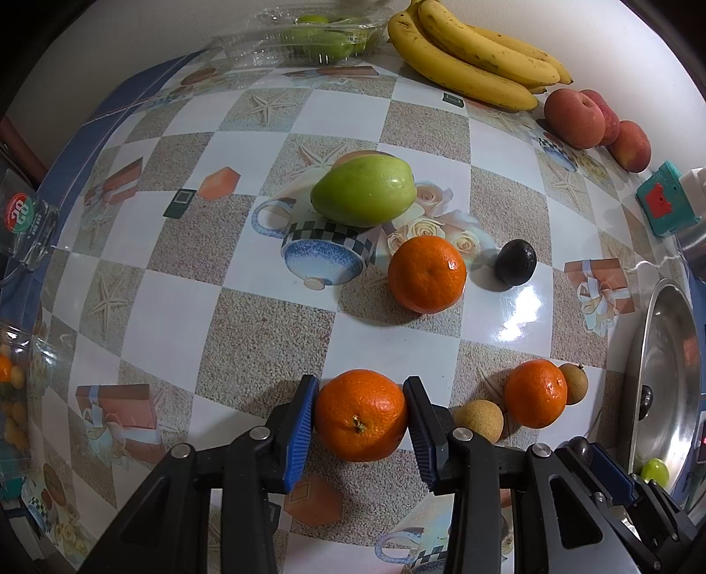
(1) More than 1 inch wide: is that true of the tangerine? Answer yes or no.
Solution: yes
